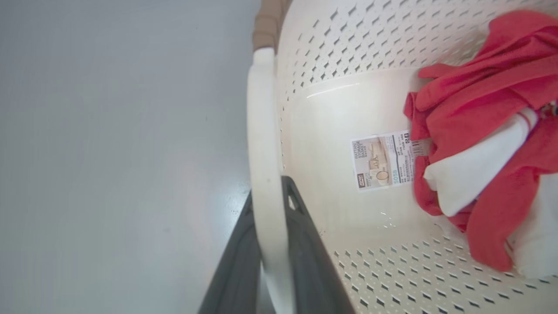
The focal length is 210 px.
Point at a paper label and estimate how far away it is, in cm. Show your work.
Pixel: (386, 151)
Edge pixels: (387, 133), (395, 185)
Span in the image = sqrt((395 - 387)^2 + (185 - 133)^2) = 53 px
Actual span ≈ 5.7 cm
Distance from the camera = focal length * actual span / span in the image = 210 * 5.7 / 53 = 22.6 cm
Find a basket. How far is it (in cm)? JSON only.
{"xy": [328, 90], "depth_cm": 21.7}
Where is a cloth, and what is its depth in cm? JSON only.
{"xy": [479, 92], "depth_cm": 15.6}
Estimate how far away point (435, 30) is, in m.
0.160
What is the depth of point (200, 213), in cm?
21.2
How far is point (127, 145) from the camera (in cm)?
20.5
